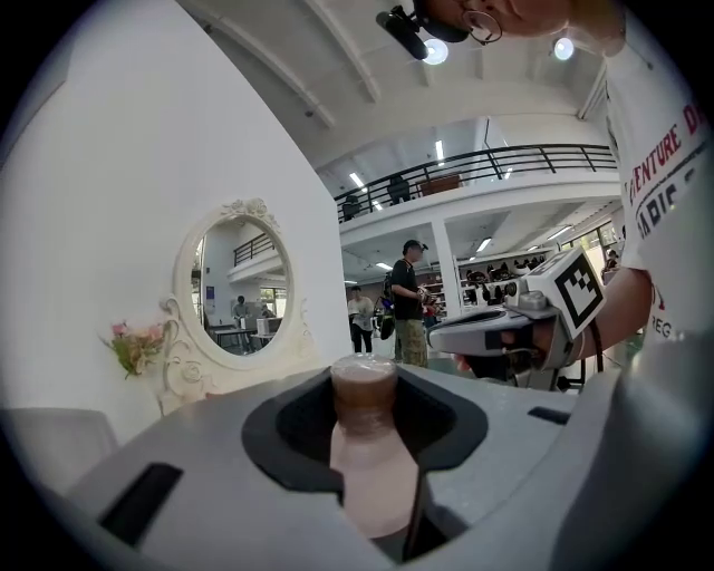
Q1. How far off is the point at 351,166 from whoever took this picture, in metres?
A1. 4.42 m.

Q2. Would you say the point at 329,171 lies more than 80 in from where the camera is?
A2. Yes

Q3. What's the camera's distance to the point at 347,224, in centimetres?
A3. It's 346 cm away.

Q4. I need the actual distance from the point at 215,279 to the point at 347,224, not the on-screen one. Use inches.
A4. They're about 126 in apart.

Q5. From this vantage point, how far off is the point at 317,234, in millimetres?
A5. 1110 mm.

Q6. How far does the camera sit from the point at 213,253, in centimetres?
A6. I'd say 52 cm.

